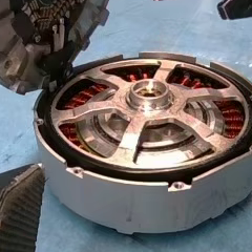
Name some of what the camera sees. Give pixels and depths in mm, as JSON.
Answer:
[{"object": "spoked rotor", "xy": [147, 100], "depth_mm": 159}]

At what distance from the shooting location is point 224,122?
15.8 centimetres

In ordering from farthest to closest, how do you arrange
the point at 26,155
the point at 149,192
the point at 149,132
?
the point at 26,155 > the point at 149,132 > the point at 149,192

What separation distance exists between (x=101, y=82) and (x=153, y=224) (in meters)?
0.07

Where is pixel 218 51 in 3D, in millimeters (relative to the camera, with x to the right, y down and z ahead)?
(63, -49, 279)

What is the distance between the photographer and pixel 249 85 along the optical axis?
0.572ft

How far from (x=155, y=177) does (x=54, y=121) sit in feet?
0.15

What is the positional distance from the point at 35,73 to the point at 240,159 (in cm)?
8.3

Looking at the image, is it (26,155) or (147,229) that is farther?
(26,155)

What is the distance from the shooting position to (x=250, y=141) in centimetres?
14.8

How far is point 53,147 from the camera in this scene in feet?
0.48

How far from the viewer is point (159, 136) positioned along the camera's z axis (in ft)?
0.49

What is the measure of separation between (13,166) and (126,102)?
62 mm

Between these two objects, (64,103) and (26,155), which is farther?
(26,155)

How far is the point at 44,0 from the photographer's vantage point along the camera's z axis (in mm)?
149

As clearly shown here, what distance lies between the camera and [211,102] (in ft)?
0.55

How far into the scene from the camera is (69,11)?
0.17 metres

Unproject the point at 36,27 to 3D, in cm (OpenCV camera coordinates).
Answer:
(-3.2, -3.5, 15.1)
